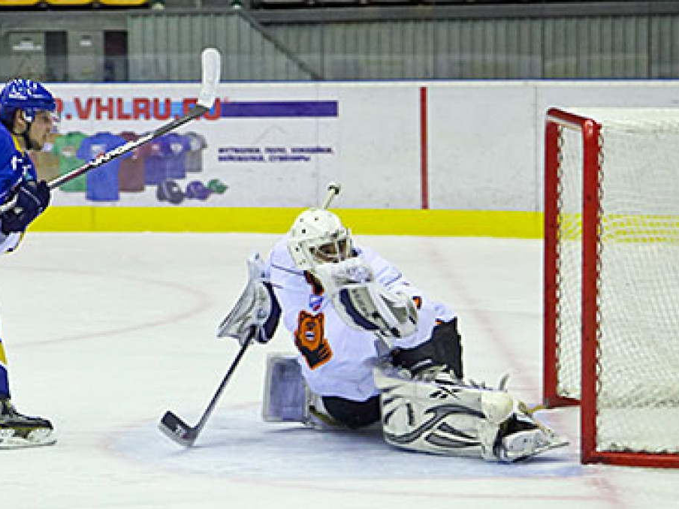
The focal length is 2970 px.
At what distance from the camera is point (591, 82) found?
1734 centimetres

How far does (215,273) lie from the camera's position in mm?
14581

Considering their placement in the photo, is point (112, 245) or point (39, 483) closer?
point (39, 483)

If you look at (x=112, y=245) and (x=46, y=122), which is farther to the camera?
(x=112, y=245)

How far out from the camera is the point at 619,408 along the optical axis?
7923 mm

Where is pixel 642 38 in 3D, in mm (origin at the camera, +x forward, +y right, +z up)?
(19695, 2013, 1434)

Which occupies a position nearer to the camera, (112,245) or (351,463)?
(351,463)

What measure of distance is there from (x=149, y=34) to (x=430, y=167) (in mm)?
3389

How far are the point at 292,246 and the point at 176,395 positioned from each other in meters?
2.16

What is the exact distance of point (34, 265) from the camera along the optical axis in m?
15.4

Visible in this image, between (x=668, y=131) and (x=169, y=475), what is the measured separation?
60.3 inches

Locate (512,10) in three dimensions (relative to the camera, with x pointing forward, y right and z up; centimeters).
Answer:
(2187, 128, 180)

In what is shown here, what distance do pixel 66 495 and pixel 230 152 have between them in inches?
463

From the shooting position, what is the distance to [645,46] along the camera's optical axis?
62.0ft

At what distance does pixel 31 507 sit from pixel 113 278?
26.6ft

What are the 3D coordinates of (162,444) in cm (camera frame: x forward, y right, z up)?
(752, -45, -48)

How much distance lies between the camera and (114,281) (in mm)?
14106

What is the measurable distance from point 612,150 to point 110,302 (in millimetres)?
4303

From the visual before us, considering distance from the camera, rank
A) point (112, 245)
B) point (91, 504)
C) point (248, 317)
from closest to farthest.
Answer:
point (91, 504), point (248, 317), point (112, 245)

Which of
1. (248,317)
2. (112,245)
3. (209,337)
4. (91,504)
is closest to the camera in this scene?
(91,504)

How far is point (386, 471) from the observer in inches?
270

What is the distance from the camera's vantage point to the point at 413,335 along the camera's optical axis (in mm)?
7206

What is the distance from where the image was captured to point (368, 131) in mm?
17906
